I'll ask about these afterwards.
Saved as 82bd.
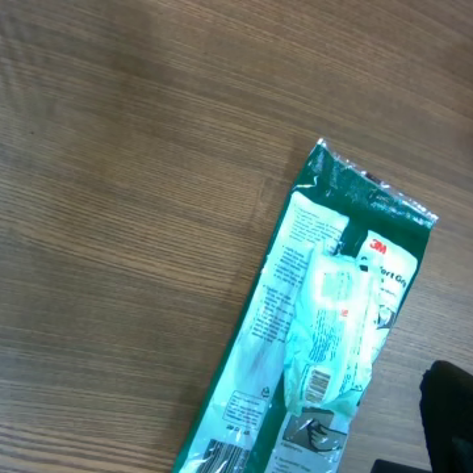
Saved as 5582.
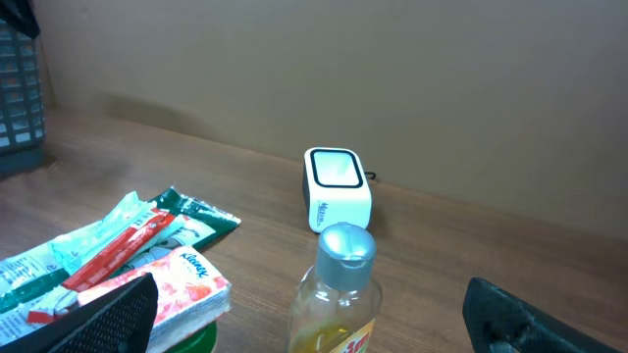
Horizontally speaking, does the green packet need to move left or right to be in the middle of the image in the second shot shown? right
